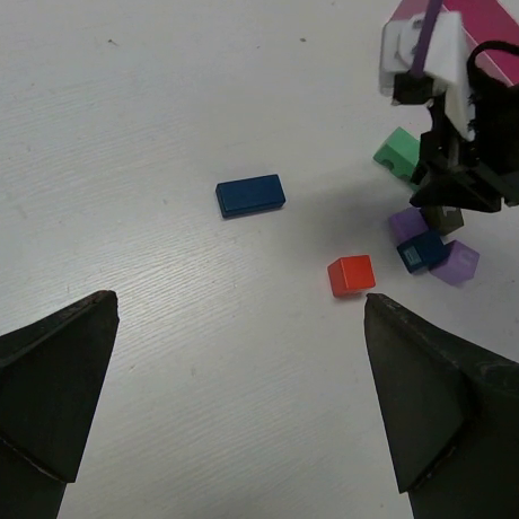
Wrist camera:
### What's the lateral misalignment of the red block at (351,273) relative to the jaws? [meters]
0.089 meters to the right

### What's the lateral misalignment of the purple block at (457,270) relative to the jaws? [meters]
0.196 meters to the right

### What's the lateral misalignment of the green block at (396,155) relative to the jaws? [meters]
0.146 meters to the right

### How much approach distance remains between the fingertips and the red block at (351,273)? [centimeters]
roughly 15.1 centimeters

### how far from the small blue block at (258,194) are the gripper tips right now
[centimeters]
roughly 26.8 centimeters

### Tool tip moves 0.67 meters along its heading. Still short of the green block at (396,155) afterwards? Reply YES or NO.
NO

